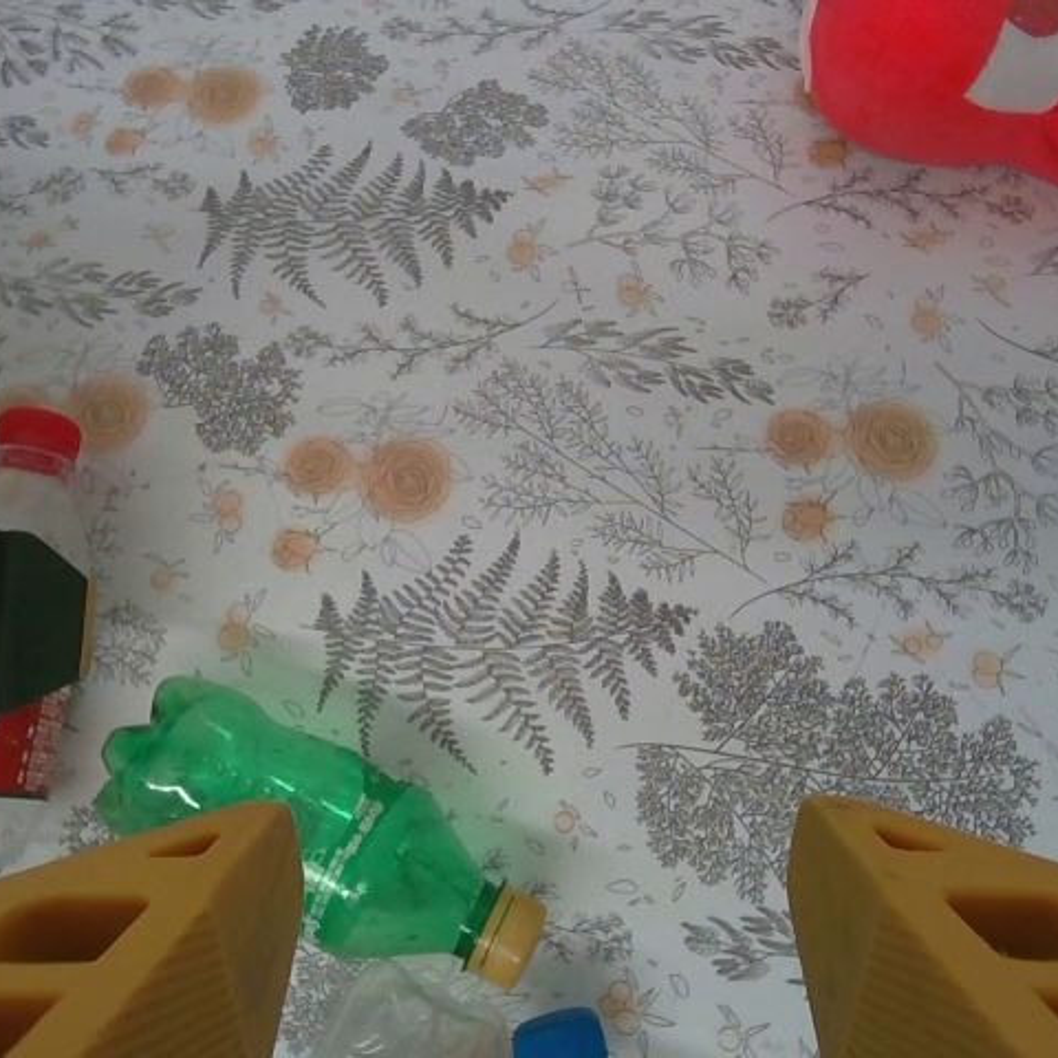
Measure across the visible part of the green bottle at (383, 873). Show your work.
Physical size ~ 15.8 cm
Edges: (116, 732), (529, 951)
Size in pixels = sqrt((529 - 116)**2 + (951 - 732)**2) = 467 px
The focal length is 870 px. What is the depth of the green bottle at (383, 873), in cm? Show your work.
Depth = focal length * physical size / size in pixels = 870 * 15.8 / 467 = 29.4 cm
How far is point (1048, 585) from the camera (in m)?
0.361
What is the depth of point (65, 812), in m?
0.341
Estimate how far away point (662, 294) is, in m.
0.415
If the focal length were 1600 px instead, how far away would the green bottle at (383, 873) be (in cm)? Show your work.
Depth = focal length * physical size / size in pixels = 1600 * 15.8 / 467 = 54.1 cm
